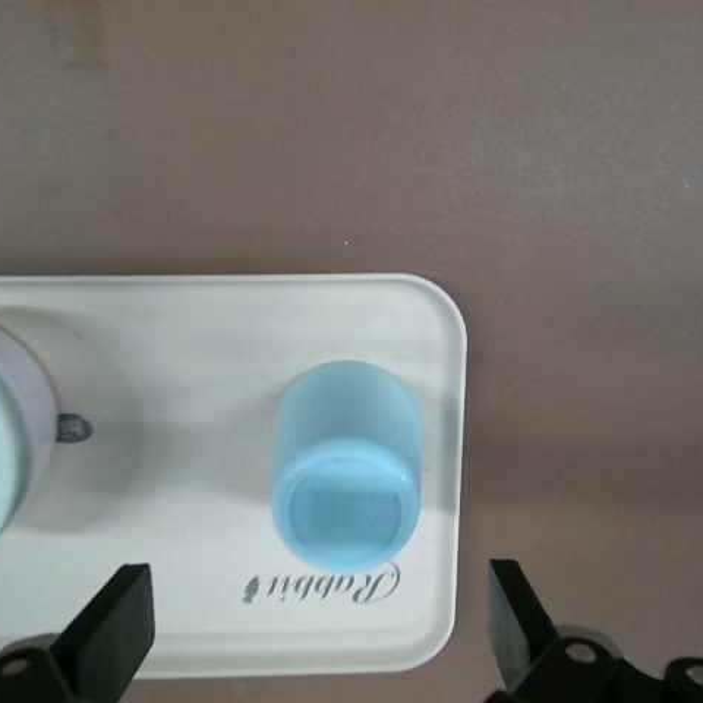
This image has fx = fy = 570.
Which way the tray located at (177, 615) moves to reach the blue cup located at (343, 485), left or right in the image: right.
toward the tray located at (177, 615), the camera-relative depth direction for the blue cup located at (343, 485): farther
For the blue cup located at (343, 485) versus the tray located at (177, 615) in the camera frame, the vertical direction is up.
